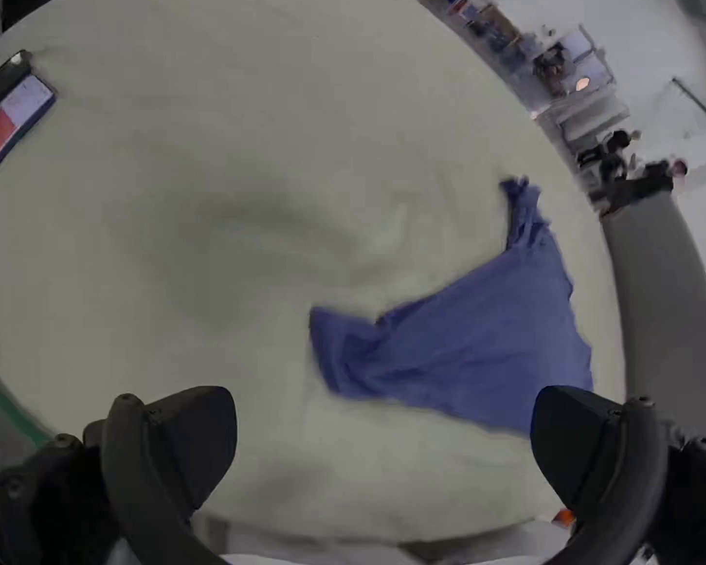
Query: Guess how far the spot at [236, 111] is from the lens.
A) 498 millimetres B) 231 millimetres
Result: B)
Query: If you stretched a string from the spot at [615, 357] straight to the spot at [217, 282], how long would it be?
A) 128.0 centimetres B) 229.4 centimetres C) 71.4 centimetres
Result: A)
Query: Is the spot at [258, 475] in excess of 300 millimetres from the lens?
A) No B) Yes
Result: A)
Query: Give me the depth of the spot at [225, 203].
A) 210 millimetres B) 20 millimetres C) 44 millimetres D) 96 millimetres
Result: A)
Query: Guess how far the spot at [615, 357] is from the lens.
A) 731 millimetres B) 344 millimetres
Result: A)
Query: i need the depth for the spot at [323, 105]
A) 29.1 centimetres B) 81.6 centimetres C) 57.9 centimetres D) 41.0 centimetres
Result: A)
